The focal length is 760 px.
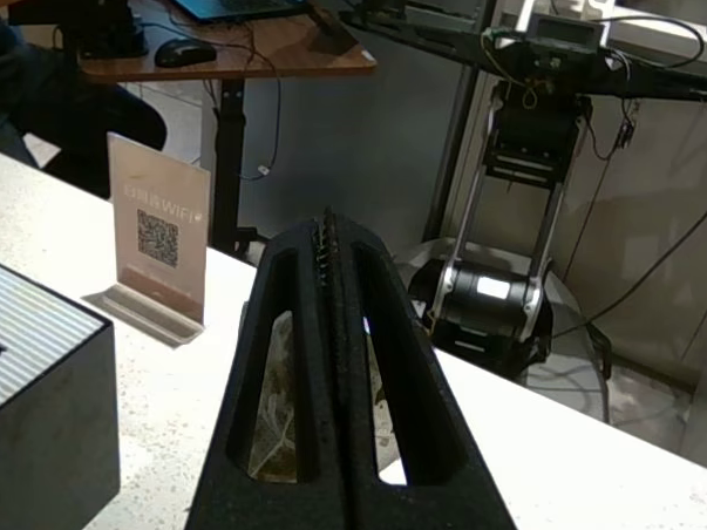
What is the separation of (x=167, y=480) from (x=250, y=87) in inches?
48.79

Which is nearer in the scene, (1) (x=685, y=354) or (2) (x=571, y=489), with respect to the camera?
(2) (x=571, y=489)

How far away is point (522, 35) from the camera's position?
1329mm

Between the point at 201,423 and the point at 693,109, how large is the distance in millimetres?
1355

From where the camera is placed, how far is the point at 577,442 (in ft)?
1.984

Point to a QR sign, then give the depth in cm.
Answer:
[157, 228], 62.2 cm

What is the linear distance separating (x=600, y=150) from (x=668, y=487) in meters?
1.210

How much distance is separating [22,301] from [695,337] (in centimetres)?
170.1

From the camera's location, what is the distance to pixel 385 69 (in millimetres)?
1713

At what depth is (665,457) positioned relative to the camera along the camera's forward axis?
1.977 feet

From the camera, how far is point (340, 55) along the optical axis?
137.7 cm

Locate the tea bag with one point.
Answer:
(274,400)

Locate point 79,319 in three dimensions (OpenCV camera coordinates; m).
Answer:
(-0.160, 0.031, 0.421)

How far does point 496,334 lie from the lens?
1.406 meters

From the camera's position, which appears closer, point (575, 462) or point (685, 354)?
point (575, 462)

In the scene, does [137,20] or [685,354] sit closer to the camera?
[137,20]

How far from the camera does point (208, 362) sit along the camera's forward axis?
0.616 m

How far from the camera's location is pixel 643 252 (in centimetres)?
178.1

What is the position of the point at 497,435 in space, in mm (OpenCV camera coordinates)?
(108, 131, 596)
